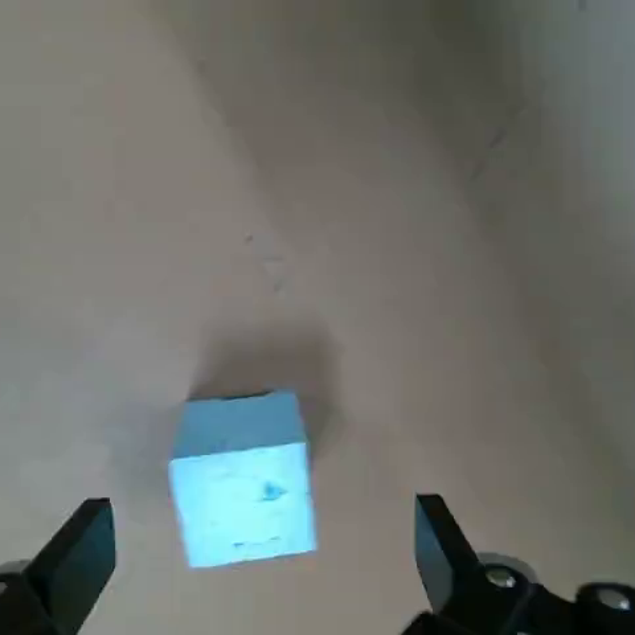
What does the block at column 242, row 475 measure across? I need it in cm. 6.3
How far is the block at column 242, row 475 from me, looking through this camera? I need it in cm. 23.4
